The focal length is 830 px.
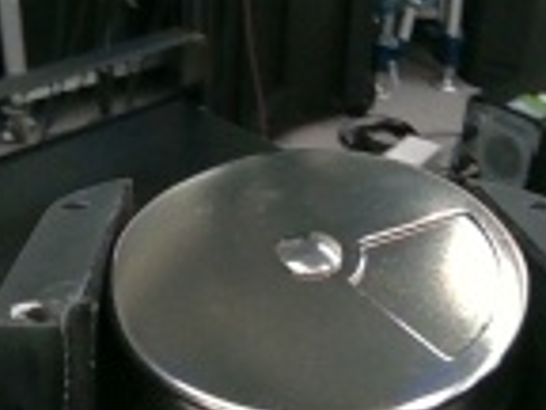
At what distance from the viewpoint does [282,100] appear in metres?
2.02

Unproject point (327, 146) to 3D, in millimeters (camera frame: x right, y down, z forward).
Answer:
(137, -149, 2100)

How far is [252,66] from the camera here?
1.41 metres

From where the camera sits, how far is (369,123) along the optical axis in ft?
7.34

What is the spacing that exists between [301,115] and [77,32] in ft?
1.95

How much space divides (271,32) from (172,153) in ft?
5.29

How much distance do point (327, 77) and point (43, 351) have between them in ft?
6.79

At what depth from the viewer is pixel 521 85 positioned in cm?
162.4

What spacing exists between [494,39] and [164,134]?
215.0 centimetres

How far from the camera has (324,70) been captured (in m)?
2.08

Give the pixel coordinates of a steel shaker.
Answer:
(312,316)

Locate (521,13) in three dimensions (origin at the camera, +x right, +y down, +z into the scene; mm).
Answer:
(671, -520, 2273)

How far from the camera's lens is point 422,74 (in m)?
2.53

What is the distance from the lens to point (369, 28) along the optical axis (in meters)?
2.11

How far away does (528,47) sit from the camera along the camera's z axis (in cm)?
230.2
